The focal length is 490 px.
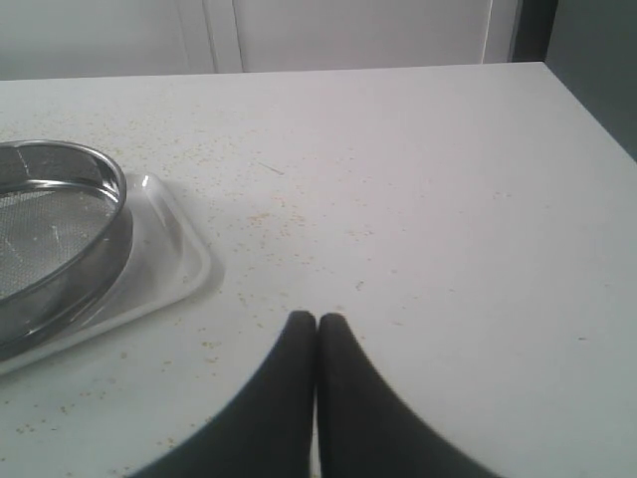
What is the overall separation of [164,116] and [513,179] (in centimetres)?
40.8

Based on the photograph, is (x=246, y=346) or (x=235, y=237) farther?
(x=235, y=237)

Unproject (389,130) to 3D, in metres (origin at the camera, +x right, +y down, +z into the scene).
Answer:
(0.080, -0.097, 0.541)

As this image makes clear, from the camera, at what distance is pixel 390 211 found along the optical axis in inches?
16.54

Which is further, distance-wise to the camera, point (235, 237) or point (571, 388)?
point (235, 237)

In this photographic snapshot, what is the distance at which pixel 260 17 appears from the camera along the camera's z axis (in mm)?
936

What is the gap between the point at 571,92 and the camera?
1.998ft

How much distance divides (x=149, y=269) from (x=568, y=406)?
0.291 meters

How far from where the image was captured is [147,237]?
40.5 centimetres

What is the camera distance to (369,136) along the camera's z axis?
532 millimetres

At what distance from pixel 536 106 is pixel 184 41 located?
674mm

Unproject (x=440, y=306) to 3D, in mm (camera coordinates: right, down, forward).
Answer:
(83, 59, 331)

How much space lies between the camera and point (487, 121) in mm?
543

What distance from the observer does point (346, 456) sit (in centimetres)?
6.4

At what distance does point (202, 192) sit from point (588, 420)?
0.347 meters

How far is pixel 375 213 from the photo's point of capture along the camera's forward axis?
0.419 meters

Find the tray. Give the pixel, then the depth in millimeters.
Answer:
[168,248], 394 millimeters
